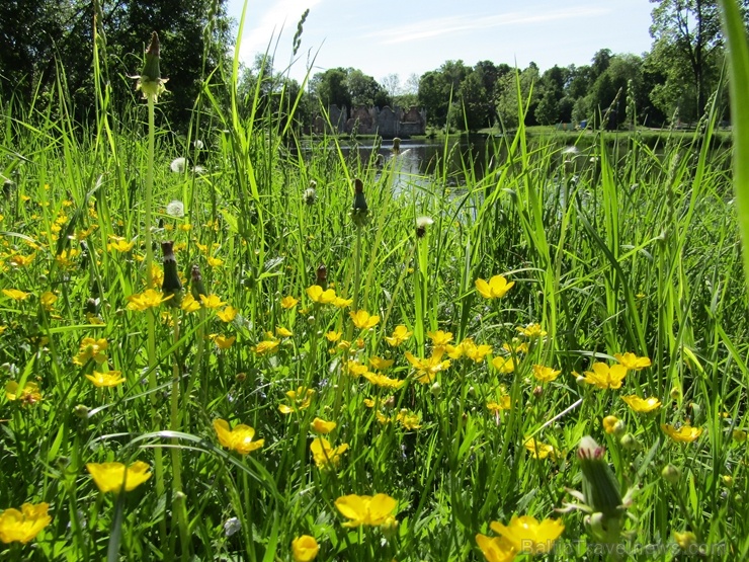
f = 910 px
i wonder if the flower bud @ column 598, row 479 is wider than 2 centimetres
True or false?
false

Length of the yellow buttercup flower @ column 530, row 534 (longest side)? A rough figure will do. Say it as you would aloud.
two centimetres

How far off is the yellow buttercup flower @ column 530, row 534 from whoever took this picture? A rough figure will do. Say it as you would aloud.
twenty-seven centimetres

